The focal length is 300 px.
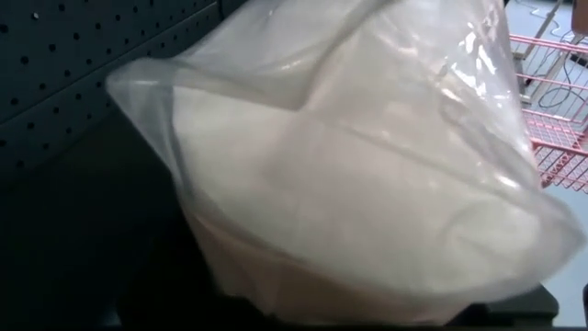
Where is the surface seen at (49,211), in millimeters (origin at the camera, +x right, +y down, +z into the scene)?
(-210, 35, 263)

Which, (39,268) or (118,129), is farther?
(118,129)

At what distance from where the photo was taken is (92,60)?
309 mm

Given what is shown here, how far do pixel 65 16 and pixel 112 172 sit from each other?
147mm

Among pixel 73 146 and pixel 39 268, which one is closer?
pixel 39 268

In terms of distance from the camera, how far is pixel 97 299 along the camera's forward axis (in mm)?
224

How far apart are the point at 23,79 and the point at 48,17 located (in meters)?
0.058

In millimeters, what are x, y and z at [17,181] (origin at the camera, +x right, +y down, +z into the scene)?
(-250, 10, 278)

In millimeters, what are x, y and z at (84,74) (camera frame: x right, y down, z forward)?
(-209, -97, 307)

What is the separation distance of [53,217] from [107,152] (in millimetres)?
78

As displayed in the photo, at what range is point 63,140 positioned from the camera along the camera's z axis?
0.993ft

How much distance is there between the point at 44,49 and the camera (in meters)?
0.270

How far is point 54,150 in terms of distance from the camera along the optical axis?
298 mm

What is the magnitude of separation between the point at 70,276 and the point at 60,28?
218 mm

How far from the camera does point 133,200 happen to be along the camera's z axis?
0.277 metres

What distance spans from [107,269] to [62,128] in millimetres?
157

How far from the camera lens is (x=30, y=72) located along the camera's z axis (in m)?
0.266

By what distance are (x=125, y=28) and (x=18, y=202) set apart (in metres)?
0.203

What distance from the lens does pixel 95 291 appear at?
227mm

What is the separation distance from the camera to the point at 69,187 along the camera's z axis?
279mm
